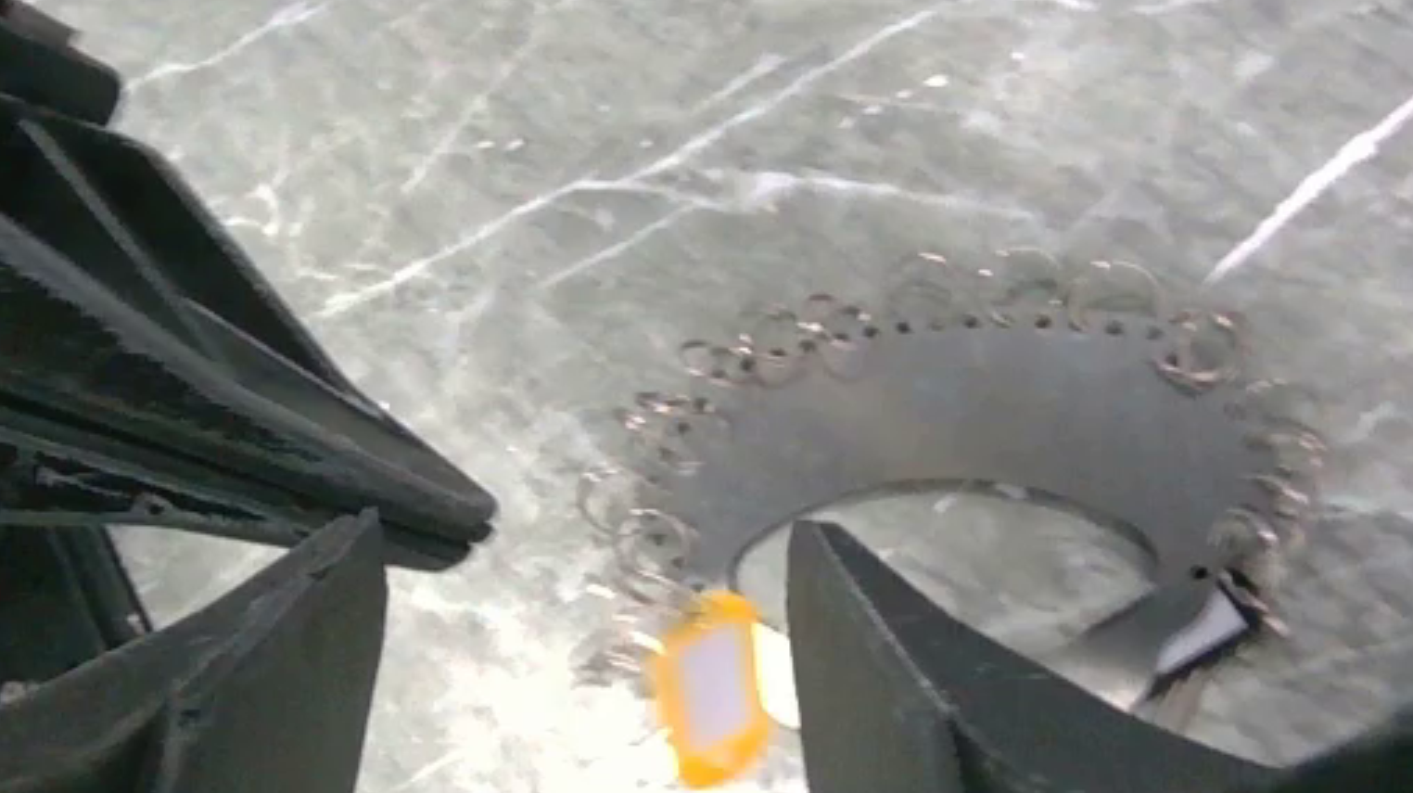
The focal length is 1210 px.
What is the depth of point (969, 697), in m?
0.086
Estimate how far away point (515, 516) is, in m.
0.385
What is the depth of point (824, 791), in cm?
12.1
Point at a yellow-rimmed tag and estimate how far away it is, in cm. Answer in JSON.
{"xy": [730, 747], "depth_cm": 33.8}
